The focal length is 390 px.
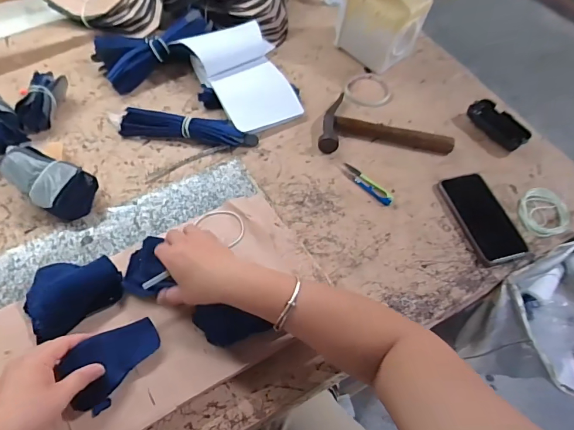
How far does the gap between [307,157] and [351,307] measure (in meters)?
0.327

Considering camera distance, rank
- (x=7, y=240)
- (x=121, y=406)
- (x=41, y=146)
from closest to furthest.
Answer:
1. (x=121, y=406)
2. (x=7, y=240)
3. (x=41, y=146)

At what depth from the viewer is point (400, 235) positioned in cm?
58.6

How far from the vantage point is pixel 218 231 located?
538 mm

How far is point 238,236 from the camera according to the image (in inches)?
21.33

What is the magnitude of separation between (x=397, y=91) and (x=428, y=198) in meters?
0.237

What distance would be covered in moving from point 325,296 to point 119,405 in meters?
0.260

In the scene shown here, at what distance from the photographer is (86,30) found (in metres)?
0.777

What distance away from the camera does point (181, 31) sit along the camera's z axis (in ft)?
2.367

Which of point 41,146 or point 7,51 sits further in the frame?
point 7,51

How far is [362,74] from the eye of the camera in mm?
794

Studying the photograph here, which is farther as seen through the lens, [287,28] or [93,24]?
[287,28]

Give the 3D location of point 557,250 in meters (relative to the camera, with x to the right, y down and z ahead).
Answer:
(0.412, 0.056, 0.603)

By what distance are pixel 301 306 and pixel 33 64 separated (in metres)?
0.689

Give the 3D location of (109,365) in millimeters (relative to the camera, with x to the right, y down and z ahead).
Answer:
(-199, 171, 417)

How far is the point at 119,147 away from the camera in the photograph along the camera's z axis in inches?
25.44

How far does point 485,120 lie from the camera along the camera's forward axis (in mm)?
718

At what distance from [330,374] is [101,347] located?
0.884ft

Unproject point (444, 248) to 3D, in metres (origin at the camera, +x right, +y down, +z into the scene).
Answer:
(0.230, 0.051, 0.575)

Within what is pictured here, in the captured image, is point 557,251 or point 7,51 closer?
point 557,251

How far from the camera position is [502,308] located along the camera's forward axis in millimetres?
588

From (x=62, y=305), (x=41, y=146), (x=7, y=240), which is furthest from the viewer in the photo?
(x=41, y=146)

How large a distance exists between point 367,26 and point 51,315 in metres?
0.687
